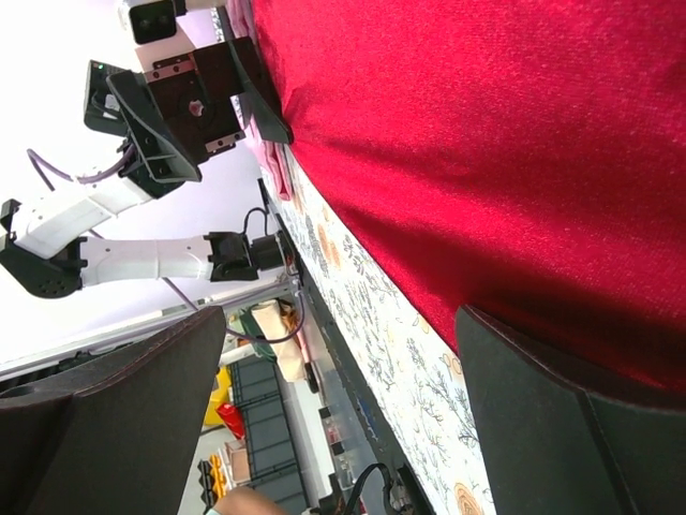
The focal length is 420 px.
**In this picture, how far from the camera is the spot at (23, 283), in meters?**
0.571

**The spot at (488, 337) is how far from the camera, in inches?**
4.7

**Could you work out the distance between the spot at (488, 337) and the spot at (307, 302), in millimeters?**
645

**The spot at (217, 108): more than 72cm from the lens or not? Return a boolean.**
false

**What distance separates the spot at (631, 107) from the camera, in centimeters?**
6.8

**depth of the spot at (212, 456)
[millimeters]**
2885

